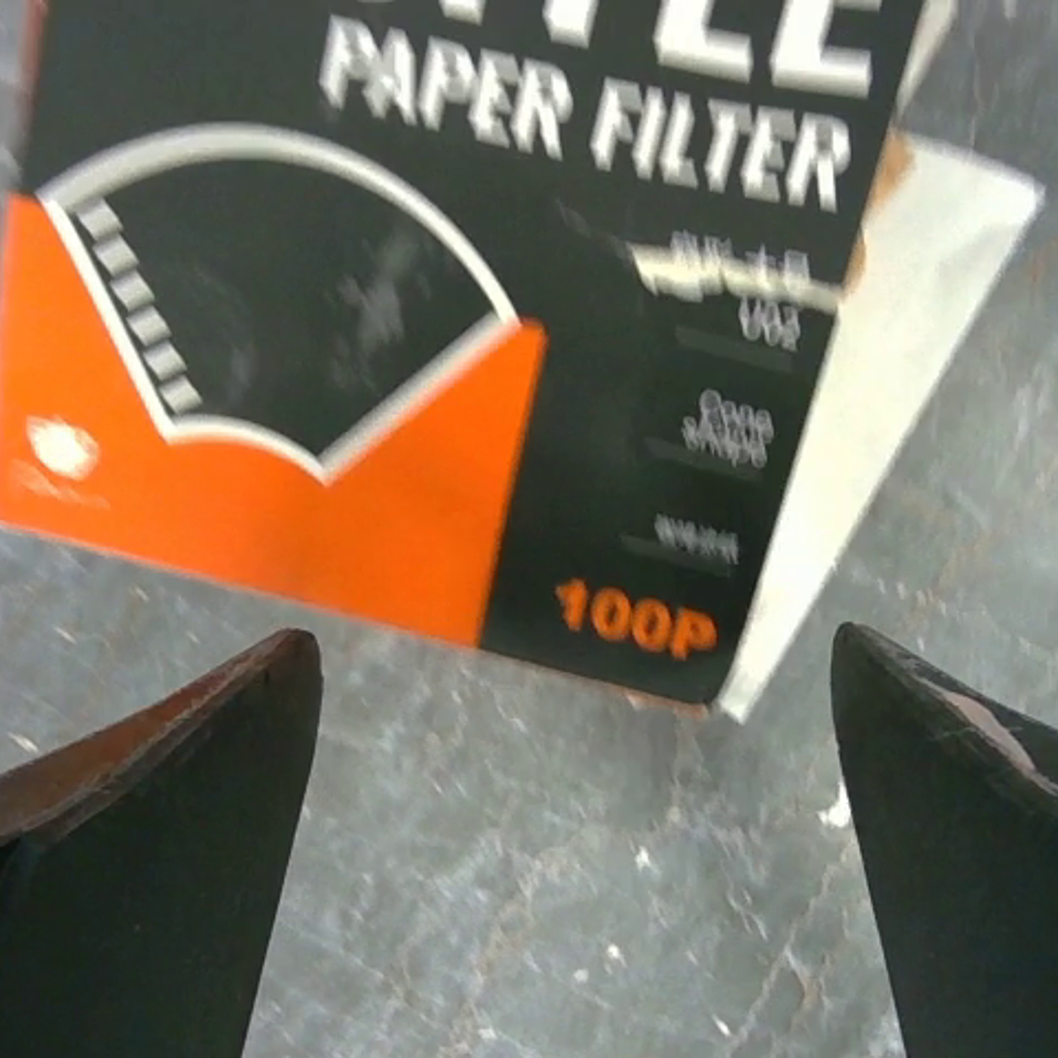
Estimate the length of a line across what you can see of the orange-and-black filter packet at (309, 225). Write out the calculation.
Physical span ≈ 12.8 cm
Edges: (21, 152), (821, 356)
Span in the image = √((821 − 21)² + (356 − 152)²) = 826 px
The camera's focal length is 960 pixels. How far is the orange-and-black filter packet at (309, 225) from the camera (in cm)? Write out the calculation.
Distance = focal length × physical span ÷ span in the image = 960 × 12.8 ÷ 826 = 14.9 cm
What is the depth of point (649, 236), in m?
0.14
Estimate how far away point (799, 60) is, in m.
0.13
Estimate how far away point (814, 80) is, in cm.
13.3
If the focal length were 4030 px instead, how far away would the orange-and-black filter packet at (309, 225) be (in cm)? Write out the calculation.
Distance = focal length × physical span ÷ span in the image = 4030 × 12.8 ÷ 826 = 62.5 cm
